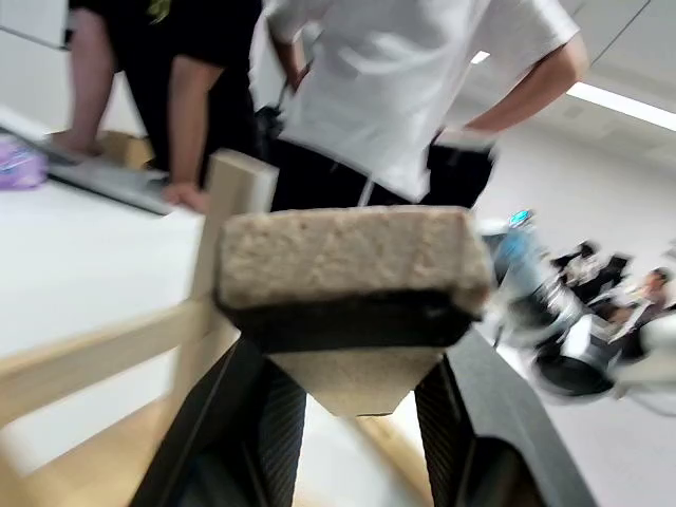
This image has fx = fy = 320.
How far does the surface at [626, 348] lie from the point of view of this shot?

0.304 meters from the camera.

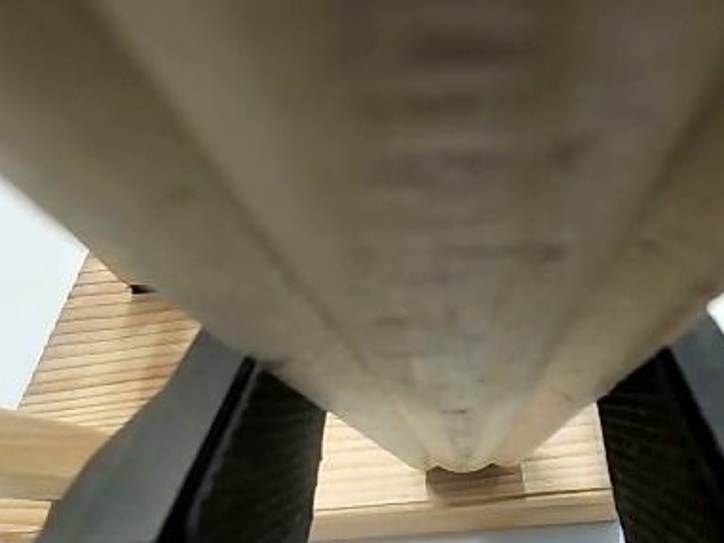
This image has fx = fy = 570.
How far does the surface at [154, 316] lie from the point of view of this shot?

0.234 meters from the camera.

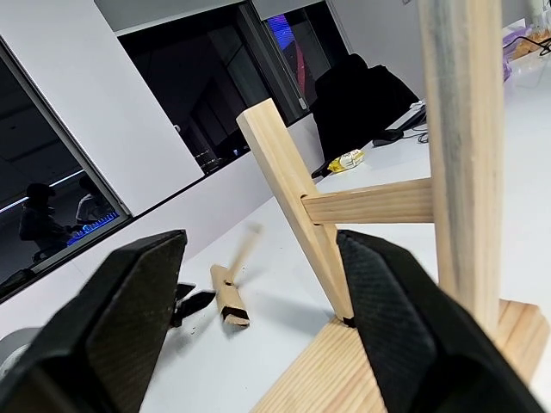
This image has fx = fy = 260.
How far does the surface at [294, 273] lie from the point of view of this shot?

0.433 meters from the camera.

